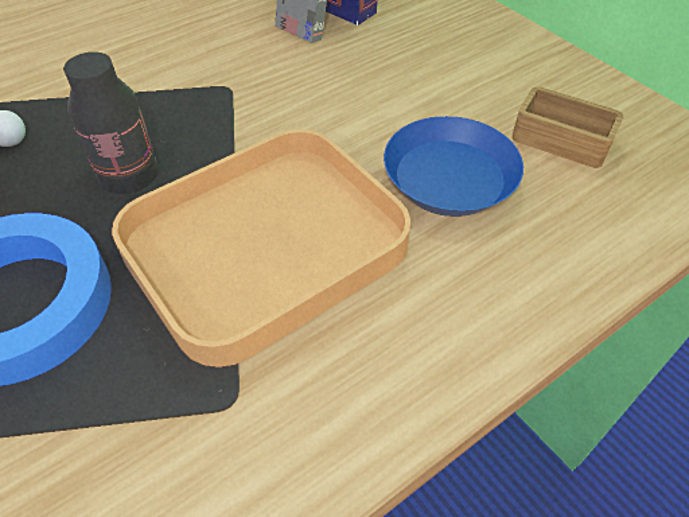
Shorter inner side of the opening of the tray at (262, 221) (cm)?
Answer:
About 13.2 cm
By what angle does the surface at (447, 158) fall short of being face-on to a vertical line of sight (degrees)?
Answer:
About 0 deg
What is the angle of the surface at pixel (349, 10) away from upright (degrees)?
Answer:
About 0 deg
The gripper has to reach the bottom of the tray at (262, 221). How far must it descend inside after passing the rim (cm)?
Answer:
About 2.0 cm
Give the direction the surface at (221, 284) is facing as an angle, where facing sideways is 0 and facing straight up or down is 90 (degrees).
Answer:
About 90 deg
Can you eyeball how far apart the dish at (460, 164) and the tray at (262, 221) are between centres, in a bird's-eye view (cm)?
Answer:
About 15.1 cm
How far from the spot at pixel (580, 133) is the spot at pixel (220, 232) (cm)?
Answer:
About 27.8 cm
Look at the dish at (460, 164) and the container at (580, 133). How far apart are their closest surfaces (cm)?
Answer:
About 2.2 cm
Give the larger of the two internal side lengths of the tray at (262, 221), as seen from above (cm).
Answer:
About 16.3 cm
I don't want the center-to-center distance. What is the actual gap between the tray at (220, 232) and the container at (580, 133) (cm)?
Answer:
About 13.6 cm
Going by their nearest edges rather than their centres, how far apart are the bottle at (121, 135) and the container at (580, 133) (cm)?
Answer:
About 28.3 cm
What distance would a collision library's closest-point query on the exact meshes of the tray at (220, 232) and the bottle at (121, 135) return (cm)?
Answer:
About 3.1 cm
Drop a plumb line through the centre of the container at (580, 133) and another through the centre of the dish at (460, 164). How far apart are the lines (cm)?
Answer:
About 10.7 cm
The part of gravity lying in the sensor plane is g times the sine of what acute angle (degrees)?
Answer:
About 39 deg
